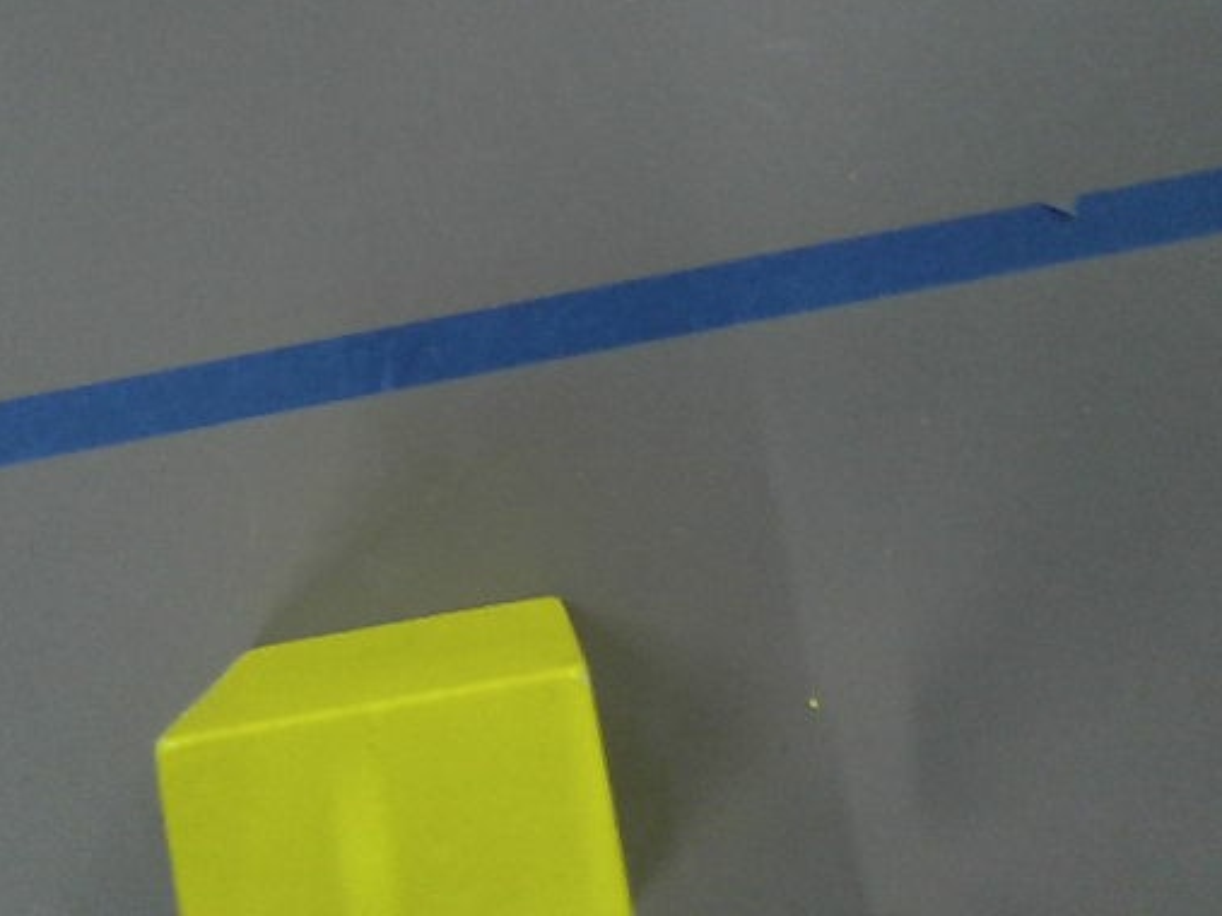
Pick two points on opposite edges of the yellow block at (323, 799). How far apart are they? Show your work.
Real size: about 5.2 cm
Opposite edges: (168, 825), (601, 753)
Size in the image = sqrt((601 - 168)^2 + (825 - 753)^2) = 439 px
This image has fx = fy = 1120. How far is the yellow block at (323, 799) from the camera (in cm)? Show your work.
Distance from the camera = focal length * real size / size in the image = 1120 * 5.2 / 439 = 13.3 cm
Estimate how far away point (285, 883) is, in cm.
13.2
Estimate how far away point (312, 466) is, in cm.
19.0
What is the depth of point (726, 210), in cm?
19.3
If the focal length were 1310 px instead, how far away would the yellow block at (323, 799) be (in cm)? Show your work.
Distance from the camera = focal length * real size / size in the image = 1310 * 5.2 / 439 = 15.5 cm
